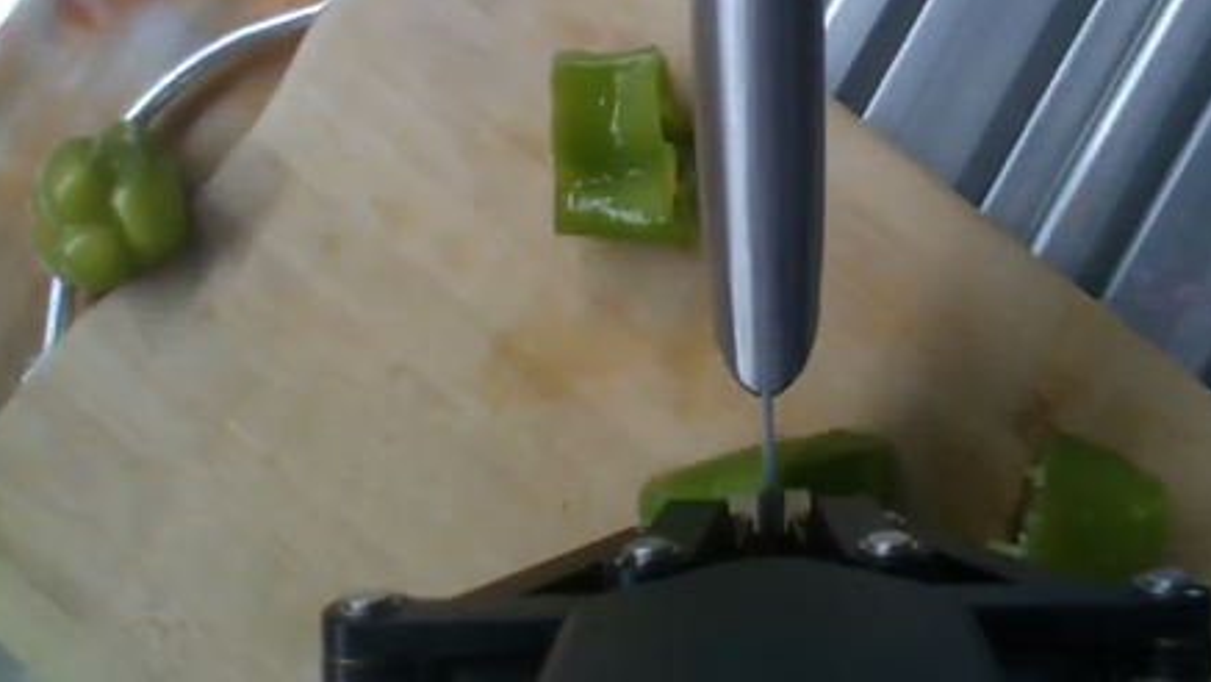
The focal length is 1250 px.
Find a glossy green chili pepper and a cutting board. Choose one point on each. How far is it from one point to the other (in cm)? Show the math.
Glossy green chili pepper: pixel (109, 198), depth ≈ 29.7 cm
Cutting board: pixel (381, 400), depth ≈ 31.3 cm
Difference across the image ≈ 7.8 cm
Depth difference = 31.3 - 29.7 = 1.6 cm
Total distance = sqrt(difference across the image^2 + depth difference^2) = sqrt(7.8^2 + 1.6^2) = 8.0 cm
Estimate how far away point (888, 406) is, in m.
0.310
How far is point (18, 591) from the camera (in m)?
0.313
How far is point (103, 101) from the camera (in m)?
0.333
